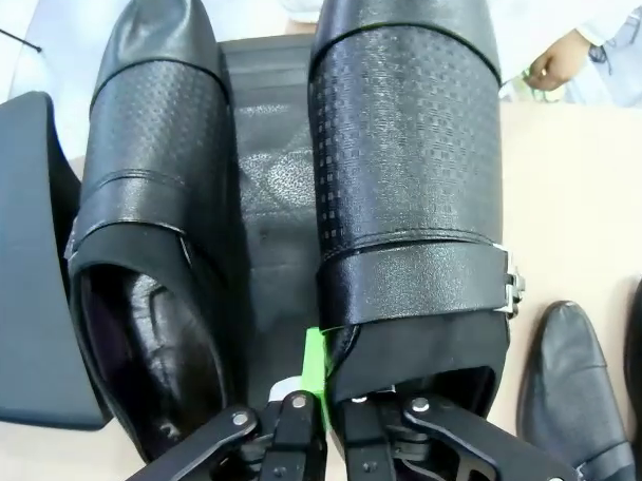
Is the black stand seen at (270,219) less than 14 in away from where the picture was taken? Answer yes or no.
Yes.

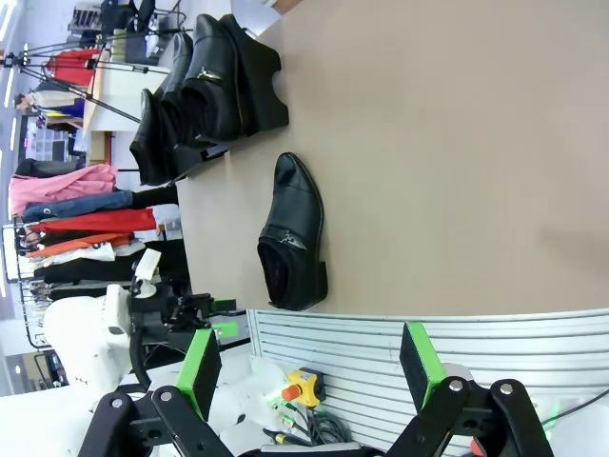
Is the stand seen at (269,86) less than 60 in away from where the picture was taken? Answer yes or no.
Yes.

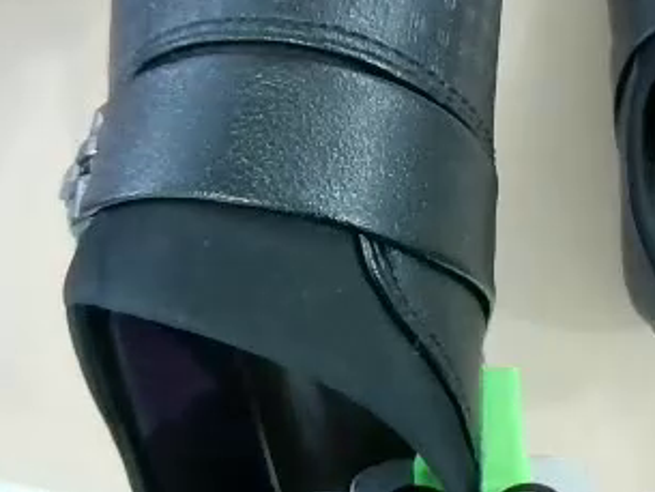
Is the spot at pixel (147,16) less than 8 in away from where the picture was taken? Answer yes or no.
Yes.

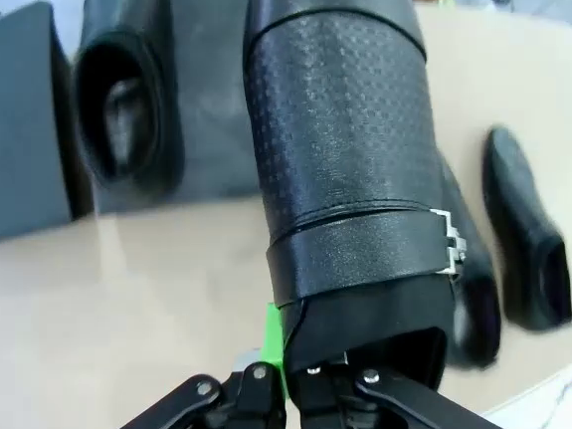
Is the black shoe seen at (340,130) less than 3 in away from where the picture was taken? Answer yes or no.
No.

